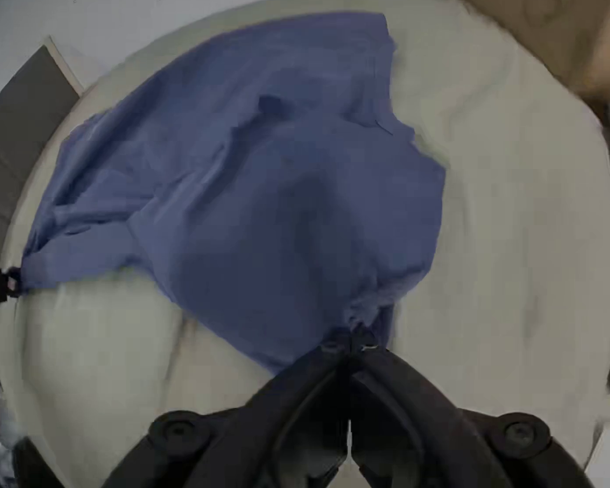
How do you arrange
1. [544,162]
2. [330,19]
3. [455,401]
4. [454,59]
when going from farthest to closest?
1. [330,19]
2. [454,59]
3. [544,162]
4. [455,401]

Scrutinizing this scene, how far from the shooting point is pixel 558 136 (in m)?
0.13

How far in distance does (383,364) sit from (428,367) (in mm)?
50

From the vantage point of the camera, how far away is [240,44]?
23.6 cm

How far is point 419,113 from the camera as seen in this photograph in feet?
0.55

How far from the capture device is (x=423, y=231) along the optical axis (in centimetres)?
12.7

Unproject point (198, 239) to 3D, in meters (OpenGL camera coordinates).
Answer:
(-0.073, 0.002, -0.162)

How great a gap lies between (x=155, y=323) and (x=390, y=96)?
255 mm

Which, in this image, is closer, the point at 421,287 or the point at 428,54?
the point at 421,287

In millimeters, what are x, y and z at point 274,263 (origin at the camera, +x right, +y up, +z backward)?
(-18, -11, -145)

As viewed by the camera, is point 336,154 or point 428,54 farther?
point 428,54

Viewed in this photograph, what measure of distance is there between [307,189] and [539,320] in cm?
16.5

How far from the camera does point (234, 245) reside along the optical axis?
155 millimetres

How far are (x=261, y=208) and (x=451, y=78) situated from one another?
0.22m

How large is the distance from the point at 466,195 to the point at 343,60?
170 millimetres

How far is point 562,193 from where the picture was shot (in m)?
0.11

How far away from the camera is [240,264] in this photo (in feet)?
0.49

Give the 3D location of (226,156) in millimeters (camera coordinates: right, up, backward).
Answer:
(-63, 66, -182)

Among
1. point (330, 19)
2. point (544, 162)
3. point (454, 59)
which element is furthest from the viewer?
point (330, 19)

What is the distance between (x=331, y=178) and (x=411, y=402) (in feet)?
0.42

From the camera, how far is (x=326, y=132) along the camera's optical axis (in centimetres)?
16.9

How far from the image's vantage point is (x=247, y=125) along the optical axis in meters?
0.19

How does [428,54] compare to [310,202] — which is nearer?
[310,202]
